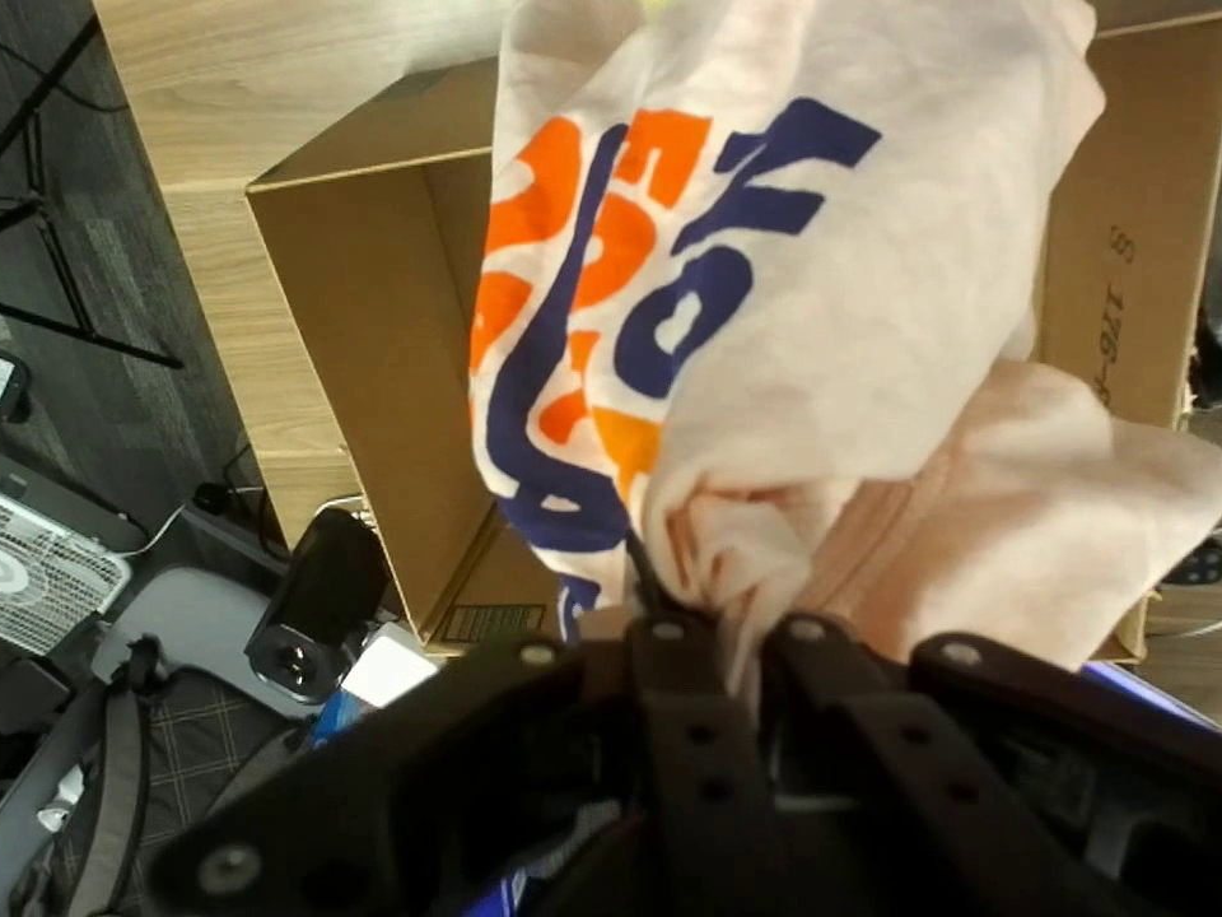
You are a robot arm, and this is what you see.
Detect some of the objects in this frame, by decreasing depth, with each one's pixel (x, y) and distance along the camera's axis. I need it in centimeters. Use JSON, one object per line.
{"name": "gray backpack", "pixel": [181, 746], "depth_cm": 150.5}
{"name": "black cylindrical speaker", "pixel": [311, 632], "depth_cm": 88.3}

